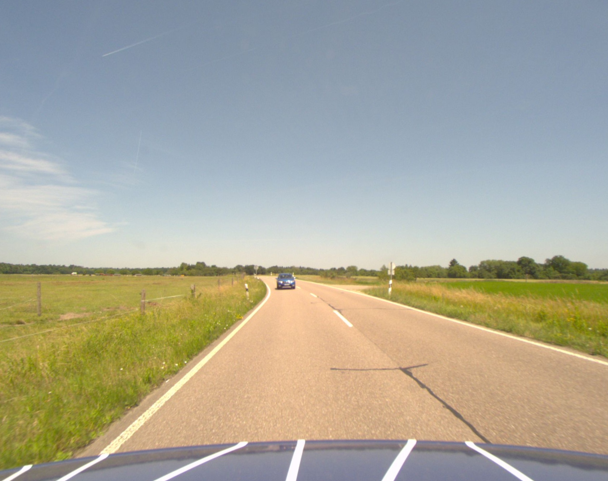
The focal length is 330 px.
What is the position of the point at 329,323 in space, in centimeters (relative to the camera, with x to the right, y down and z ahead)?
(82, 269, 1046)

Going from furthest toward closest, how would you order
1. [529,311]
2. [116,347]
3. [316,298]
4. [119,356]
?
[316,298] > [529,311] > [116,347] > [119,356]

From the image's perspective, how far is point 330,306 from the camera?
15.4m

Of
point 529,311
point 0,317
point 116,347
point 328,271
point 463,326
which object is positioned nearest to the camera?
point 116,347

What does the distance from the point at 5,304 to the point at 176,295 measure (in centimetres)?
1038

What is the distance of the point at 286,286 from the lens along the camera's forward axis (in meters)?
31.1

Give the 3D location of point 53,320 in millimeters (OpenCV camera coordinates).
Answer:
(-10941, 3473, 13953)

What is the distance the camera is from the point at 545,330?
320 inches

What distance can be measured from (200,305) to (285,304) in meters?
4.93

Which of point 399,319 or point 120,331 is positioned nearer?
point 120,331

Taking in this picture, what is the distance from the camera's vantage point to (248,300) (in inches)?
622

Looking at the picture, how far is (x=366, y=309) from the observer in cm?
1410

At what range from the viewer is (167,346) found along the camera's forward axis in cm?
727

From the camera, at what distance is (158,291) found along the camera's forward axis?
105 feet

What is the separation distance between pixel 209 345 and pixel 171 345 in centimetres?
88

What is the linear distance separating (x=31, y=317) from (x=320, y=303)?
1324cm

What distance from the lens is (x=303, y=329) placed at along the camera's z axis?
930 cm

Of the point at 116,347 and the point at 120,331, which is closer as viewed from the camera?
the point at 116,347

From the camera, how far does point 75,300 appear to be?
2201cm

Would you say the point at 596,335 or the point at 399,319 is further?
the point at 399,319

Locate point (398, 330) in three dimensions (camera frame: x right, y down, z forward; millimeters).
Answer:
(2645, 2508, 8923)

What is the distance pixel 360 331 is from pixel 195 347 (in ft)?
14.6

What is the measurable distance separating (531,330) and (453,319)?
2362mm
